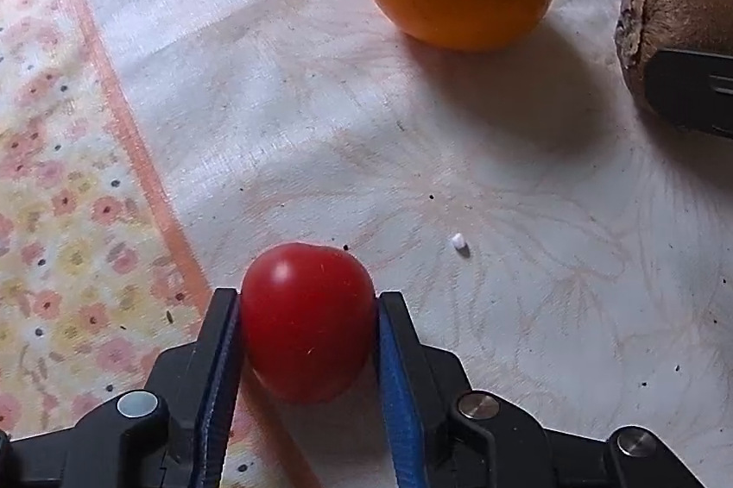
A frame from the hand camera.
To fit around the small red round tomato near (309, 307), the fingers should spread 27 millimeters.
